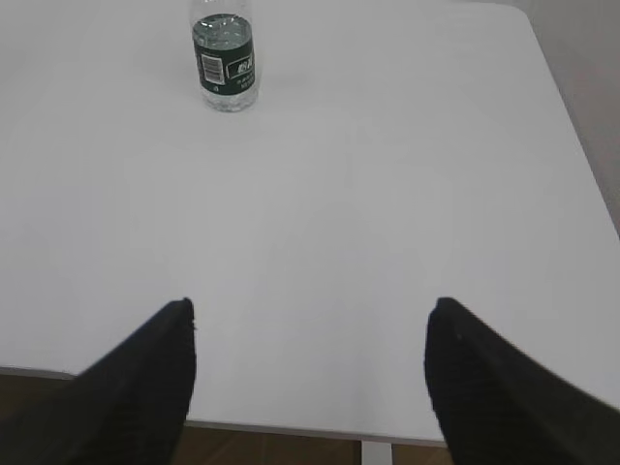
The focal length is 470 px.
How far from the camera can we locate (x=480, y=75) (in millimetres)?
579

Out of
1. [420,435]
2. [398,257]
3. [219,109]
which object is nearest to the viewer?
[420,435]

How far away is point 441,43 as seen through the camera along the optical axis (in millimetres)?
615

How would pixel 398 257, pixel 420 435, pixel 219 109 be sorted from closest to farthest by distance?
pixel 420 435 → pixel 398 257 → pixel 219 109

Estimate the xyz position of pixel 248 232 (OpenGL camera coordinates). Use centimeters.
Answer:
(-5.6, -1.5, -41.5)

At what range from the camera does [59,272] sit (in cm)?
38.0

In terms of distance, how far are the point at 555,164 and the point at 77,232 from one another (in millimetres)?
460

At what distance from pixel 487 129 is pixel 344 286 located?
259 millimetres

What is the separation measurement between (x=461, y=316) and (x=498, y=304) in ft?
1.003

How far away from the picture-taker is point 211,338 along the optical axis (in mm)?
354

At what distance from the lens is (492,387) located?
0.291 feet

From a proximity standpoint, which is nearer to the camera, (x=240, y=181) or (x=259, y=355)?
(x=259, y=355)

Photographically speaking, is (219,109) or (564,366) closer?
(564,366)

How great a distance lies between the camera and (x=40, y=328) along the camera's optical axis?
351 mm

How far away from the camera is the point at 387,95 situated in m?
0.544

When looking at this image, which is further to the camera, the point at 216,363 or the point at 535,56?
the point at 535,56

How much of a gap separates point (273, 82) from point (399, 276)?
278mm

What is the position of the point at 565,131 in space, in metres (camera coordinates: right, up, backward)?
(0.277, 0.092, -0.524)

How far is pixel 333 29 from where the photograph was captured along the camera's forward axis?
2.031 feet

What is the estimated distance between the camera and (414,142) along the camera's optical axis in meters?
0.498

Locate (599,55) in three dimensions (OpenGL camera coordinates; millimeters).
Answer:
(433, 241, -723)

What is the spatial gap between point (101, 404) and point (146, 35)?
588 mm

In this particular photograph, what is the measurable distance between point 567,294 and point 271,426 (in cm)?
26.1
